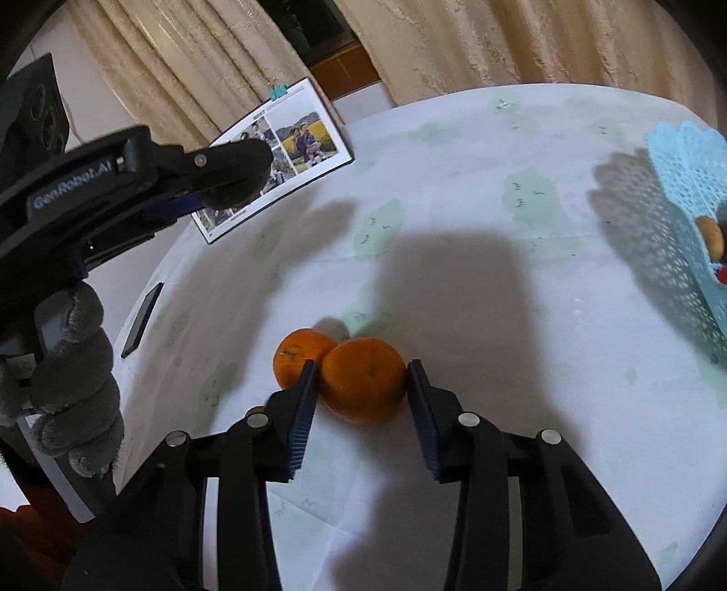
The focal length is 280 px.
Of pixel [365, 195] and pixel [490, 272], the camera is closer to pixel [490, 272].
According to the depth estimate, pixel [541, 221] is 147 millimeters from the camera.
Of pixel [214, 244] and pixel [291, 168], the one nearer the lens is pixel [291, 168].
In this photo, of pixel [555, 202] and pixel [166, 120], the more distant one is pixel [166, 120].
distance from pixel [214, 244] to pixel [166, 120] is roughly 697 millimeters
